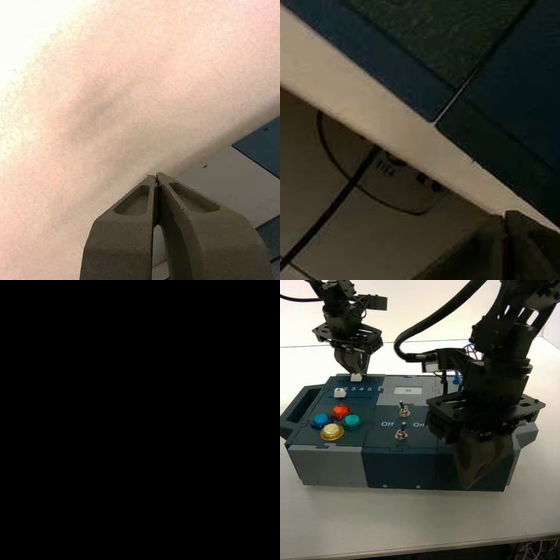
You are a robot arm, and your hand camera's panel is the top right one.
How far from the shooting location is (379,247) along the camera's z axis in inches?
17.99

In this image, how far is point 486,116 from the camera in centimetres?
10.6

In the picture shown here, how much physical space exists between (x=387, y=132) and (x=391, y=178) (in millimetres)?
315

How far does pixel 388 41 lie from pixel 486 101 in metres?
0.02

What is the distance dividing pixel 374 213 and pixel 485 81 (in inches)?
15.58

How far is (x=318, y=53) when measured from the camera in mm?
217

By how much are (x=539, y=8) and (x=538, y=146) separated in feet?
0.10

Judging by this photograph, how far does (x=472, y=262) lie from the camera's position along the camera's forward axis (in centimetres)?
10.0

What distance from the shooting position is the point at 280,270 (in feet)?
1.22

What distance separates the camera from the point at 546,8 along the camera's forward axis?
3.61 inches

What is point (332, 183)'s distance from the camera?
484mm

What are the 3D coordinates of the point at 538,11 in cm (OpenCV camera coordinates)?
(2.2, -2.4, 9.3)

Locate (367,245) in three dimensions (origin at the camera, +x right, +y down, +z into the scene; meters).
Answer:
(-0.045, 0.093, 0.451)

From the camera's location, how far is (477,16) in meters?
0.10

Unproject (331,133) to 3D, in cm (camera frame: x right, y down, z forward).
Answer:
(-8.9, -0.7, 53.2)

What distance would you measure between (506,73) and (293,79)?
14.7 cm

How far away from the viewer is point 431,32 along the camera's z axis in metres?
0.10

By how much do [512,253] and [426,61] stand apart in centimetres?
5.1
